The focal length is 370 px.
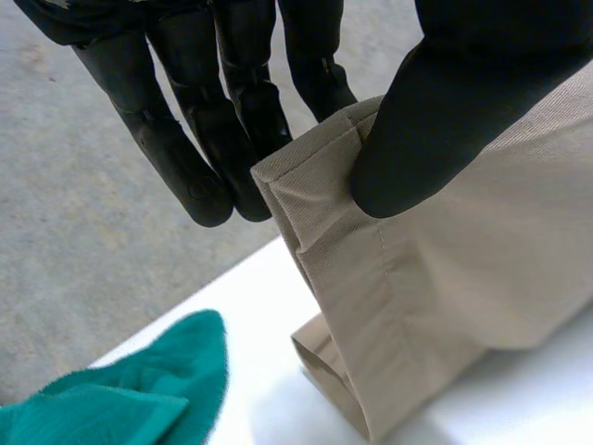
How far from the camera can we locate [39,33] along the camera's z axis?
1.606 feet

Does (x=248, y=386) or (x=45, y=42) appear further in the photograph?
(x=45, y=42)

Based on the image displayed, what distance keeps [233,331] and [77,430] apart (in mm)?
175

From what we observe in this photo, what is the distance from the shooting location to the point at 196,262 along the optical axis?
0.602 metres

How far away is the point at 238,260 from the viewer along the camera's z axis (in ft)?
2.052

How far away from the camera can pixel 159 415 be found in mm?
265

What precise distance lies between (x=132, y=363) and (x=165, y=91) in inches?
15.38

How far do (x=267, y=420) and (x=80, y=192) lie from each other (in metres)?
0.445

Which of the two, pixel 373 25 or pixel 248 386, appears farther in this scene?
pixel 373 25

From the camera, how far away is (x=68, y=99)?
51.0 cm

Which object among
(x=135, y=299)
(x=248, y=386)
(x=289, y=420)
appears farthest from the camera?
(x=135, y=299)

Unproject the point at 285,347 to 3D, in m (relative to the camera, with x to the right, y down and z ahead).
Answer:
(-0.010, 0.109, 0.326)

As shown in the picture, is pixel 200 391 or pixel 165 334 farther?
pixel 165 334

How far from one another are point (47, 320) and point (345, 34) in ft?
2.193

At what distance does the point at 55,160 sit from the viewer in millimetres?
514

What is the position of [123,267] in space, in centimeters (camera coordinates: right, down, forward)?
(-27.1, 6.5, 56.4)

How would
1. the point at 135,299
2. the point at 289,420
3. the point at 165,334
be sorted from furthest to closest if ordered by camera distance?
1. the point at 135,299
2. the point at 165,334
3. the point at 289,420

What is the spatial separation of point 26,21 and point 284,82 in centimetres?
36.6

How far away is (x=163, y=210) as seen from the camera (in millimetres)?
573

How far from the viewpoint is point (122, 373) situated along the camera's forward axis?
1.172 feet

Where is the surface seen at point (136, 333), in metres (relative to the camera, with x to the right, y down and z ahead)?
(-0.259, 0.173, 0.582)

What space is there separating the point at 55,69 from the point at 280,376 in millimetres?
512

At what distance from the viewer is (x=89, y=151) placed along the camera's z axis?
0.527 m
